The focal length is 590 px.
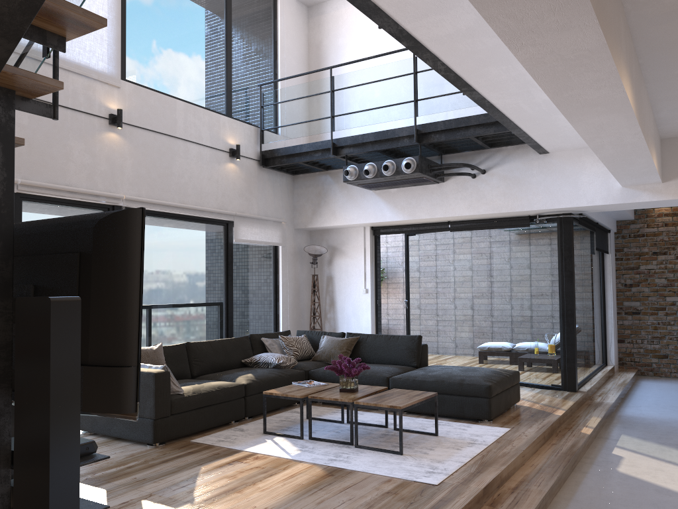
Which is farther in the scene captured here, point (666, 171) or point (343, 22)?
point (343, 22)

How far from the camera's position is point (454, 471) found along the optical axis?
3852 mm

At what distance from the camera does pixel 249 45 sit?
7.62 m

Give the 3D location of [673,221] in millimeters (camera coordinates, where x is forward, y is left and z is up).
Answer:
(8919, -5074, 635)

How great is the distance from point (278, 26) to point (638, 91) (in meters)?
5.59

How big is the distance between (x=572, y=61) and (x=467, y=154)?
432 cm

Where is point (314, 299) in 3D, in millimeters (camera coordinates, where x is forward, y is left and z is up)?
(8236, 339, -500)

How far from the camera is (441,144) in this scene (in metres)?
6.72

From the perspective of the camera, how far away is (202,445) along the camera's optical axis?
4.60 metres

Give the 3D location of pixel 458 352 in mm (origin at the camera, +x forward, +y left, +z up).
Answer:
(7944, -1617, -1199)

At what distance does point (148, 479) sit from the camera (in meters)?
3.78

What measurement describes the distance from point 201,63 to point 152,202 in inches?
75.8

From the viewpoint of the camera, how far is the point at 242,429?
5084 millimetres

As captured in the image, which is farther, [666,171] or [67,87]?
[666,171]

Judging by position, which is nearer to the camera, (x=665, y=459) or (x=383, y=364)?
(x=665, y=459)

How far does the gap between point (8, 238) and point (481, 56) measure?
2880 millimetres

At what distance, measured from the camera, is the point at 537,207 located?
6.47 meters

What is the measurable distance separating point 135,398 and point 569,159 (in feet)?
18.2

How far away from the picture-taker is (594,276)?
8.36m

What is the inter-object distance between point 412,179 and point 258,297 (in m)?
2.51

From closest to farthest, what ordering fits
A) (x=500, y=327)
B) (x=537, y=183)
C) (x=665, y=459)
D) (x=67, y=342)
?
(x=67, y=342) → (x=665, y=459) → (x=537, y=183) → (x=500, y=327)

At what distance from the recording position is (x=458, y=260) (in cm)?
798

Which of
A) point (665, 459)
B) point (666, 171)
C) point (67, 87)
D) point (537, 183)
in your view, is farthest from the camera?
point (537, 183)
